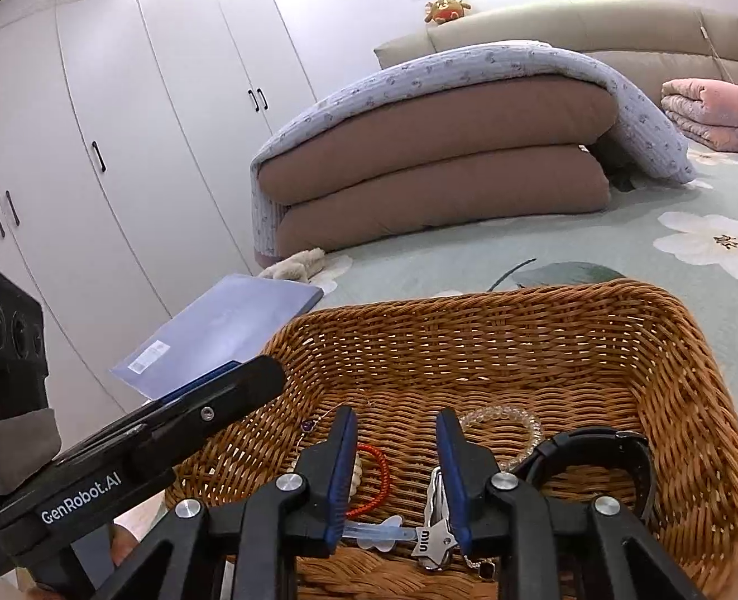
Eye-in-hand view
What's the range from the camera to pixel [279, 205]? Reply in plain English. 26.6 inches or so.
From the camera, how far is pixel [354, 541]? Reply in plain English. Approximately 5.8 inches.
Which is nearer to us in this shot, pixel [314, 356] or pixel [470, 262]? Reply in plain English. Pixel [314, 356] is closer to the camera.
Is pixel [598, 346] less than 20 inches out from the lens? yes
Report the depth value at pixel [564, 217]. Reply in plain English. The depth is 17.0 inches.
How far does pixel [306, 95] lie from the point of view of this shot? Reply in plain English. Depth: 68.3 inches.
How much distance lies between pixel [279, 205] and pixel [470, 262], point to point? Reply in plain English. Close to 17.1 inches.
